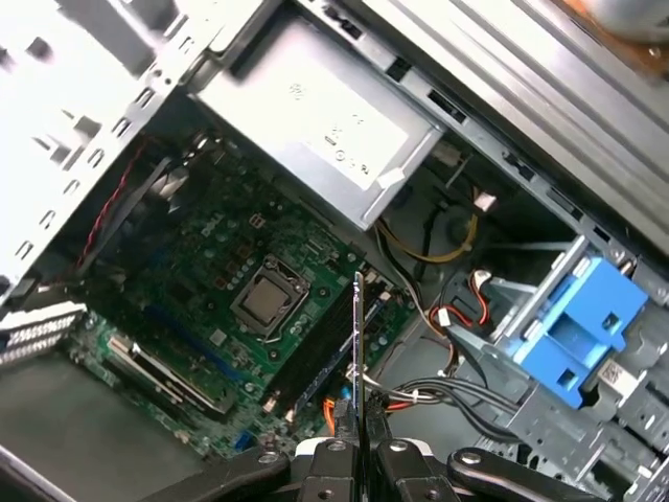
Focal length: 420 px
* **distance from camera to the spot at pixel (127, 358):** 0.381 m
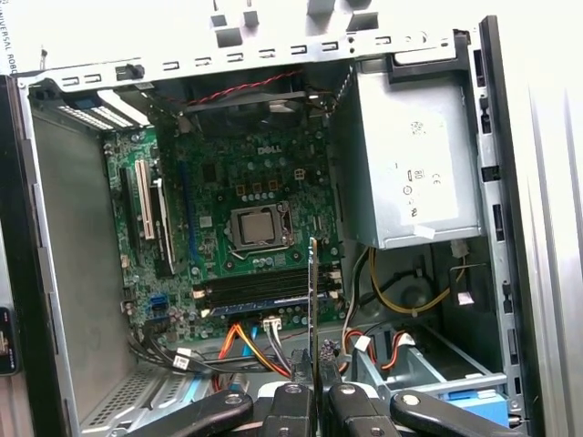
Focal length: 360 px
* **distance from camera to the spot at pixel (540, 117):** 0.428 m
